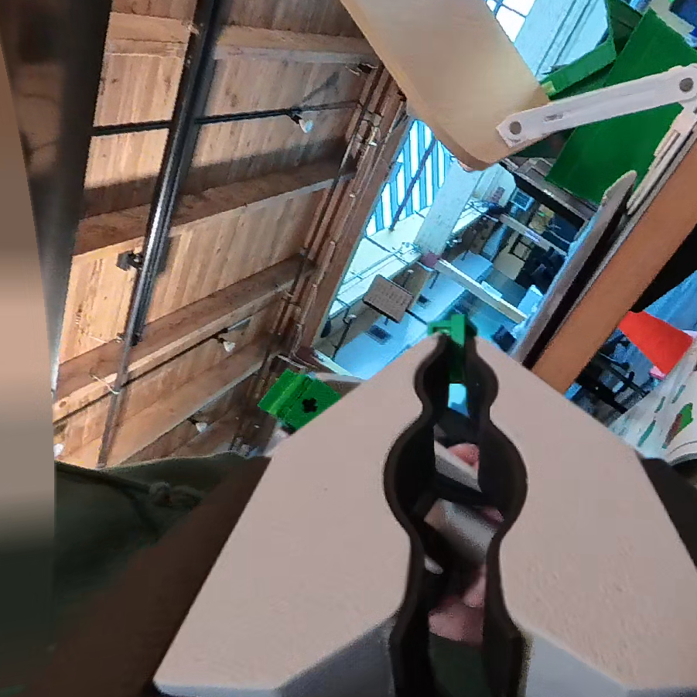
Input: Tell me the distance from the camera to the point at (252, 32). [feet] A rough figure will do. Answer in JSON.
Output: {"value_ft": 15}
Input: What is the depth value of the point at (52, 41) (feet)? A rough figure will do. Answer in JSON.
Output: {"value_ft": 8}
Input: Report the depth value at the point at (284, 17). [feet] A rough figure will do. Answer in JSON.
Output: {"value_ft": 16}
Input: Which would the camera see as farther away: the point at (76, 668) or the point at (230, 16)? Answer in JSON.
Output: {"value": "point at (230, 16)"}
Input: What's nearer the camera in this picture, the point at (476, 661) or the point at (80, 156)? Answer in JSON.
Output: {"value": "point at (476, 661)"}
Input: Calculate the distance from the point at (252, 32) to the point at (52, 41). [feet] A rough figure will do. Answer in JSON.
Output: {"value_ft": 8}
